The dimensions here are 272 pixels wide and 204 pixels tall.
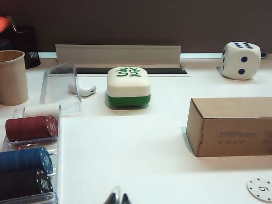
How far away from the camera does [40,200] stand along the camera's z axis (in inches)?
9.80

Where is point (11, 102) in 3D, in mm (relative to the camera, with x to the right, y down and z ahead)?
(-245, 1, 465)

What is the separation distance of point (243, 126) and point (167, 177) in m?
0.128

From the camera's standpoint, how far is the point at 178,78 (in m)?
0.608

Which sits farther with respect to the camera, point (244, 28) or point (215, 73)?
point (244, 28)

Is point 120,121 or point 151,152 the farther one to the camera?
point 120,121

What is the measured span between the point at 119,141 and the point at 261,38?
621 millimetres

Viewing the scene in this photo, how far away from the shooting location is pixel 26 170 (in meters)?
0.267

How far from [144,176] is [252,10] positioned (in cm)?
62.8

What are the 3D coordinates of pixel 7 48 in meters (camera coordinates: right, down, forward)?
(-0.307, -0.128, 0.567)

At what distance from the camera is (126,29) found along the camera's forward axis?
69.0 cm

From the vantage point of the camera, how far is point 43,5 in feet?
2.103

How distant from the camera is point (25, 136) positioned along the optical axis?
337mm

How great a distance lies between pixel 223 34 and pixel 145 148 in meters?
0.527

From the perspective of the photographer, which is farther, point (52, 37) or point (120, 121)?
point (52, 37)

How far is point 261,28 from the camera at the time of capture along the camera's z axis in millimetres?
720

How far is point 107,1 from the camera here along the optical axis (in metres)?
0.647
